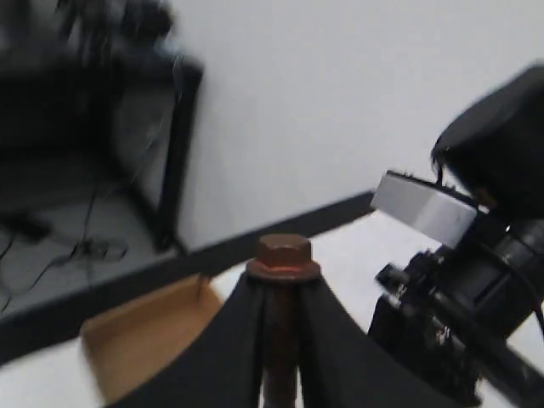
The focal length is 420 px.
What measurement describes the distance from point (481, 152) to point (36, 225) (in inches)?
77.70

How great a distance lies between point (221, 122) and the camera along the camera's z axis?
1211 millimetres

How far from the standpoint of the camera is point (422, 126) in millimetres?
745

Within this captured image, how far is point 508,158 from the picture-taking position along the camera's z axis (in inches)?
9.83

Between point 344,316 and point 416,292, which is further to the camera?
point 416,292

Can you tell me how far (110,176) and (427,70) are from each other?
181.7 cm

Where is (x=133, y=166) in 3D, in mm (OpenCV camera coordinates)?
(-588, -83, 1774)

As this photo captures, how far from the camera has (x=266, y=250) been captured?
10.8 cm

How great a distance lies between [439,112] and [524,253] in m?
0.508

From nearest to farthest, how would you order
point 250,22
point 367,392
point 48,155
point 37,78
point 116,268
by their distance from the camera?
1. point 367,392
2. point 250,22
3. point 37,78
4. point 116,268
5. point 48,155

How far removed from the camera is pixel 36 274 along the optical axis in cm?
161.1

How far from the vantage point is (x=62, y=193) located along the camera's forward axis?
2066mm

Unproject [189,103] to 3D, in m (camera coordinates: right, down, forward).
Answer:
(-0.259, -0.259, 1.318)

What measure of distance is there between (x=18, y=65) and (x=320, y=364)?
162.5cm

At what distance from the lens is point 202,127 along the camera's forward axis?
1.290 metres

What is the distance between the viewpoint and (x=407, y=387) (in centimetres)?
6.6

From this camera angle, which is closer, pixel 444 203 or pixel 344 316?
pixel 344 316

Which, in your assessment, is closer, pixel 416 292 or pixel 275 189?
pixel 416 292

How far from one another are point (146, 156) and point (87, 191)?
25.55 inches

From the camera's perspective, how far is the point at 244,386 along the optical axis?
0.066 meters

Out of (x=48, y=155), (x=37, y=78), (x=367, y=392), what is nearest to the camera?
(x=367, y=392)

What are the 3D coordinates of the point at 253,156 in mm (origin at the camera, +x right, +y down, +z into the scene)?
(-51, -79, 1133)

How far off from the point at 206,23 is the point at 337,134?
20.65 inches
